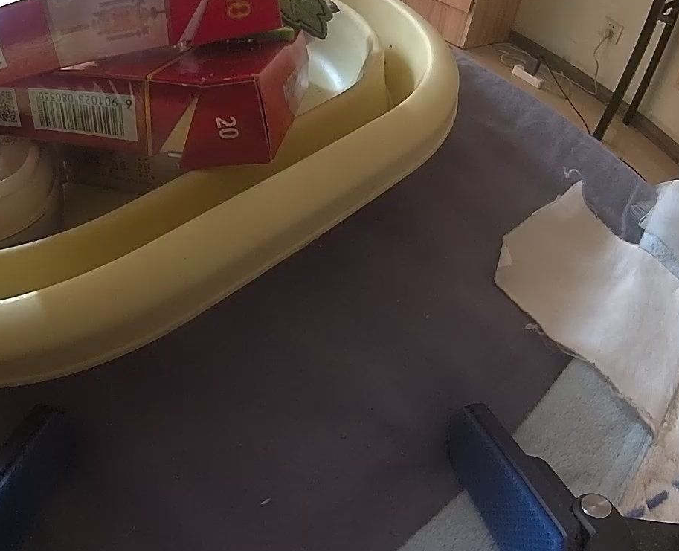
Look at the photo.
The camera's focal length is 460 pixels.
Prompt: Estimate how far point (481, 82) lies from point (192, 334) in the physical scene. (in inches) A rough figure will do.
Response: I'd say 8 inches.

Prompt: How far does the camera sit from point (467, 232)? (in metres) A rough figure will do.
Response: I'd estimate 0.16 metres.

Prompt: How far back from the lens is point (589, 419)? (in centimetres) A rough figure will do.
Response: I'd estimate 12 centimetres.

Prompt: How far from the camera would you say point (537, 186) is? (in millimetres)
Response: Maybe 181 millimetres.

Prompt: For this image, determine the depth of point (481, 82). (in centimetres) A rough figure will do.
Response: Roughly 23 centimetres from the viewpoint.

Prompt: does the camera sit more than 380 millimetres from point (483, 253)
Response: no

